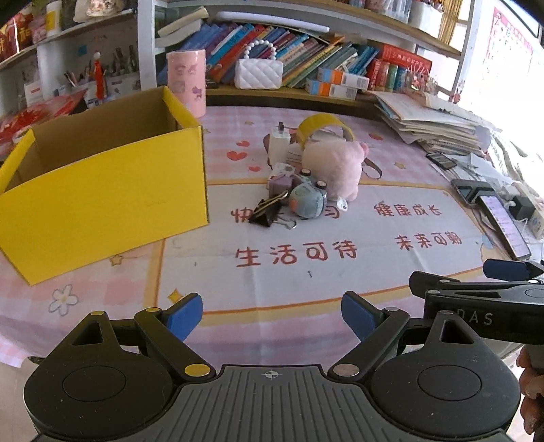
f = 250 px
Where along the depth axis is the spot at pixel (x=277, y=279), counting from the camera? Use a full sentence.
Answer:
The spot at pixel (x=277, y=279) lies at roughly 9.5 inches from the camera.
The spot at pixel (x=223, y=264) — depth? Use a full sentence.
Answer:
The distance from the camera to the spot at pixel (x=223, y=264) is 9.7 inches.
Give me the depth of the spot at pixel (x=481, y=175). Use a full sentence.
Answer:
In camera coordinates, the spot at pixel (x=481, y=175) has a depth of 19.0 inches.
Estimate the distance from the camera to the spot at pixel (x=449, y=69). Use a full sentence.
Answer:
Measured from the camera, the spot at pixel (x=449, y=69) is 23.6 inches away.
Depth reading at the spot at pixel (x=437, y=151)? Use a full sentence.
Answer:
The estimated depth of the spot at pixel (x=437, y=151) from the camera is 21.2 inches.
